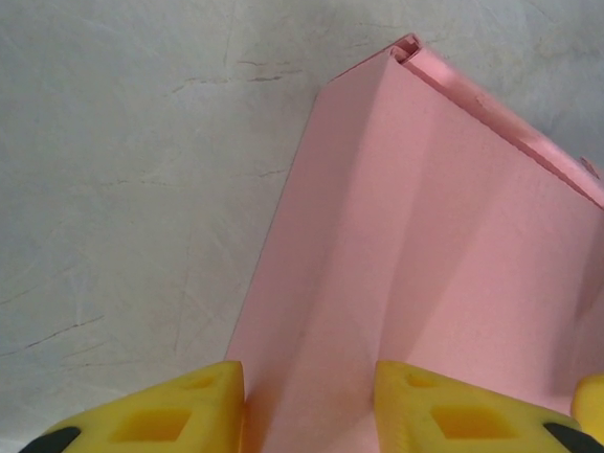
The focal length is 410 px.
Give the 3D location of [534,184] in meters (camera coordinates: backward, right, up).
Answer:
(-0.115, 0.066, 0.012)

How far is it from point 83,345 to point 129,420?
0.041 metres

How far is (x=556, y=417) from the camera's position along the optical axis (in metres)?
0.065

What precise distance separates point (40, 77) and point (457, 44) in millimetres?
140

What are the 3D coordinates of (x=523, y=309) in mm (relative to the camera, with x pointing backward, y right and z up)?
(-116, 64, -24)

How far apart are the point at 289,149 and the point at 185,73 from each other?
0.117 feet

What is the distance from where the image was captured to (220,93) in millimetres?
113

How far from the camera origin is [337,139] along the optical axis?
0.101 m

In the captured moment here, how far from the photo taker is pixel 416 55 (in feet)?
0.303

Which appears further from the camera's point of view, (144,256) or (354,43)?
(354,43)

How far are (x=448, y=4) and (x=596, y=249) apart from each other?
4.01 inches

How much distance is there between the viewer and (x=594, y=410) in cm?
11.0

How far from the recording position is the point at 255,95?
118mm

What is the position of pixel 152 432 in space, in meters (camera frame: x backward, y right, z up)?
(-0.071, -0.026, -0.036)

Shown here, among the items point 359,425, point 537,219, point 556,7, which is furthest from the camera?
point 556,7

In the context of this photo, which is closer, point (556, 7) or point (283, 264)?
point (283, 264)

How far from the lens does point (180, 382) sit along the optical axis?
79 mm

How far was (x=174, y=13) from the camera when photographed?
10.6cm

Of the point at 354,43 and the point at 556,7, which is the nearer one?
the point at 354,43

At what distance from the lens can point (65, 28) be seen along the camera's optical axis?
95 mm

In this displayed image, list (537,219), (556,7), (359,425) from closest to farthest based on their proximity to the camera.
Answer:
(359,425)
(537,219)
(556,7)

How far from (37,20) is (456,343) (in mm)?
126

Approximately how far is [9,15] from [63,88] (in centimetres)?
1.7
